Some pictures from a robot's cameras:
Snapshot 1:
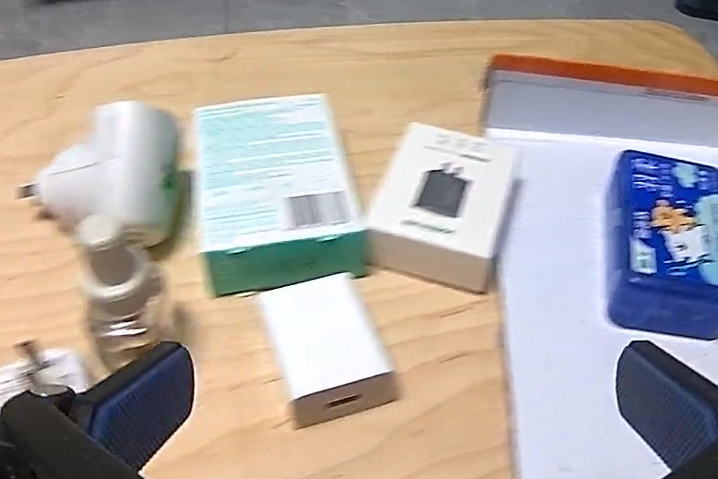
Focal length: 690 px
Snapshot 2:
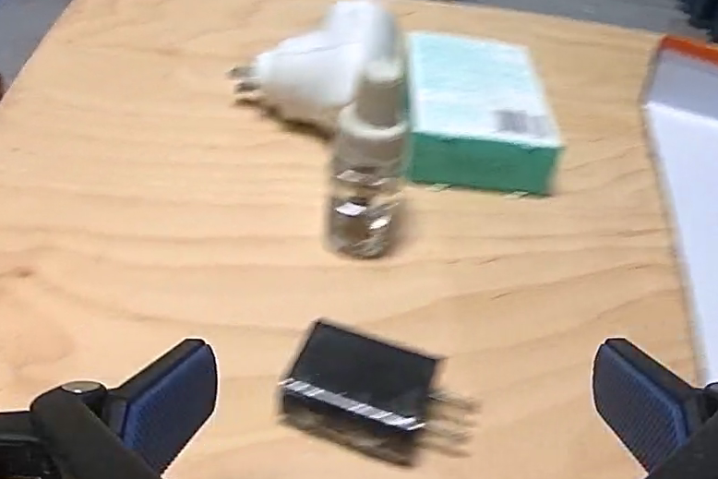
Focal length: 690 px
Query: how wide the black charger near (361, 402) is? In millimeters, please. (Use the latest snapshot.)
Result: 36 mm, roughly.
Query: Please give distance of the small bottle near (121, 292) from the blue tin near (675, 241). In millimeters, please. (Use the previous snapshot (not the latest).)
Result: That's roughly 223 mm.
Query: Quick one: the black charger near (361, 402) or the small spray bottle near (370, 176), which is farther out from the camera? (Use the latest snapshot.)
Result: The small spray bottle lies farther out.
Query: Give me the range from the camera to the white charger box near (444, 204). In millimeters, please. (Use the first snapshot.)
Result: 303 mm or so.
